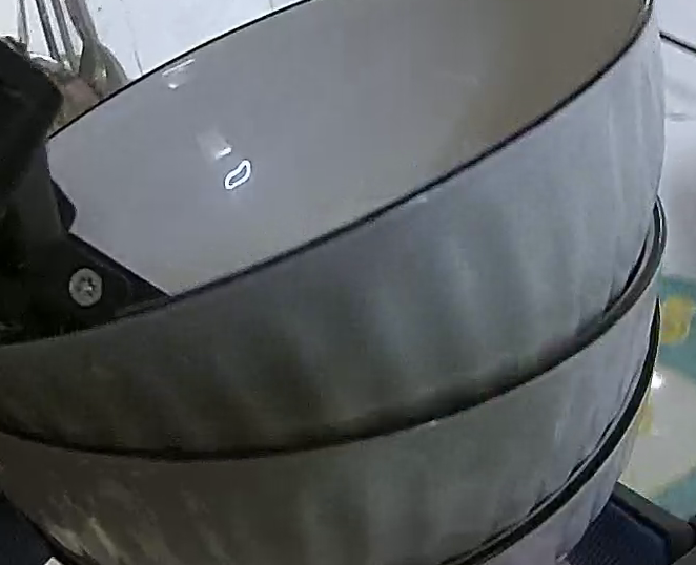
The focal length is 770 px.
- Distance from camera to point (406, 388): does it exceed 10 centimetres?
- Nope.
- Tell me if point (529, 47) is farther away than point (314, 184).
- Nope.
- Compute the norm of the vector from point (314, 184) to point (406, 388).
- 9 centimetres.
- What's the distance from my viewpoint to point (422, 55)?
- 14 centimetres.
